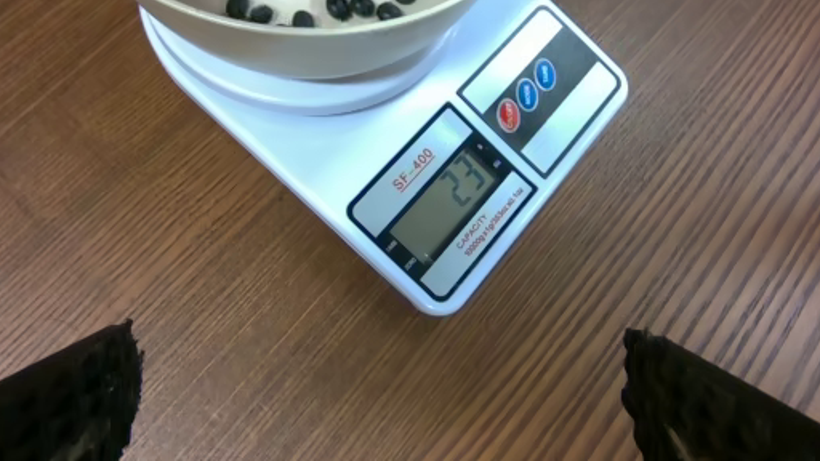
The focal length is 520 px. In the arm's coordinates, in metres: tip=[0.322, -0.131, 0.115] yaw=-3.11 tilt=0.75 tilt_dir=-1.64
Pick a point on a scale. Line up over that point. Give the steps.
Scale: at (553, 125)
Spot straight below the gripper: (361, 343)
Gap right in the image ≈ 0.085 m
Gap up in the image ≈ 0.096 m
Image right, in the arm's axes = (cos(yaw), sin(yaw)) = (cos(-3.11), sin(-3.11)) = (-1.000, -0.032)
Image up, in the arm's axes = (-sin(yaw), cos(yaw)) = (0.032, -1.000)
Move = gap right × image right + gap up × image up = 0.085 × (-1.000, -0.032) + 0.096 × (0.032, -1.000) = (-0.082, -0.099) m
New position = tip + move = (0.322, -0.131) + (-0.082, -0.099) = (0.240, -0.230) m
Distance to move = √((-0.082)² + (-0.099)²) = 0.129 m
Lined up before the move (within 0.02 m)? 0.129 ≥ 0.02, so no
